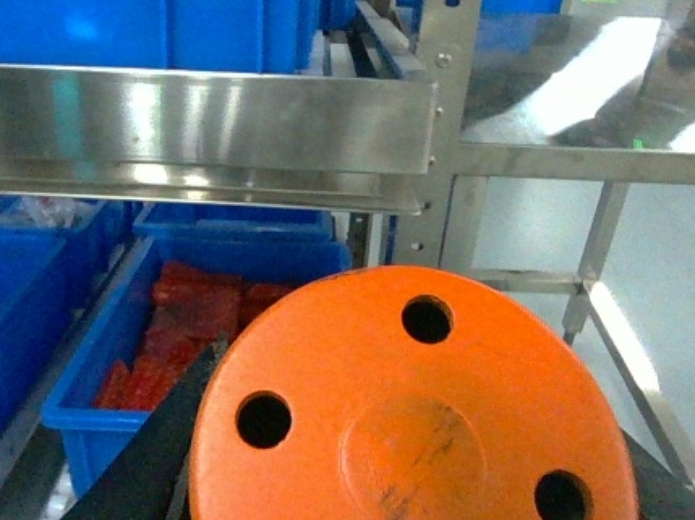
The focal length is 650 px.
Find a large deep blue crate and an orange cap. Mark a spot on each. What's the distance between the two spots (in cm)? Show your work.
Large deep blue crate: pixel (94, 433), depth ≈ 71.6 cm
Orange cap: pixel (400, 433), depth ≈ 6.5 cm
Gap across the image ≈ 31.7 cm
Depth gap = 71.6 - 6.5 = 65.1 cm
Total distance = sqrt(gap across the image^2 + depth gap^2) = sqrt(31.7^2 + 65.1^2) = 72.4 cm
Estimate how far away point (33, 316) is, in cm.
98.4
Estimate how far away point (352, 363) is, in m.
0.067
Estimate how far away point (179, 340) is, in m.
0.971
